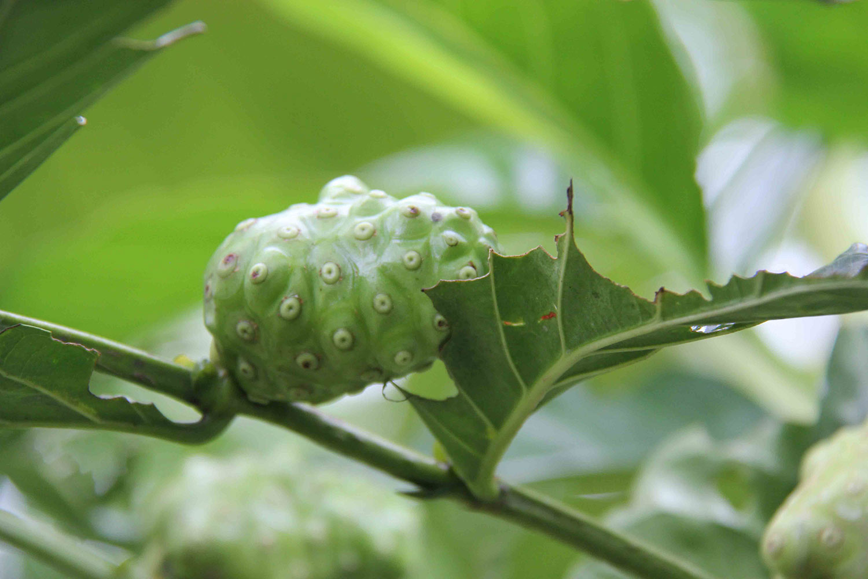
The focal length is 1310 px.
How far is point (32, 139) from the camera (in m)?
0.27
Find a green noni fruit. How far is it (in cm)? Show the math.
Position in the image: (338, 290)
Edge pixels: (215, 343), (489, 228)
Span in the image = sqrt((489 - 215)^2 + (343 - 228)^2) = 297 px
Real span: about 6.2 cm
Distance from the camera = focal length * real span / span in the image = 1310 * 6.2 / 297 = 27.3 cm
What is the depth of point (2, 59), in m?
0.27
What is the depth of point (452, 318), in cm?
27.0
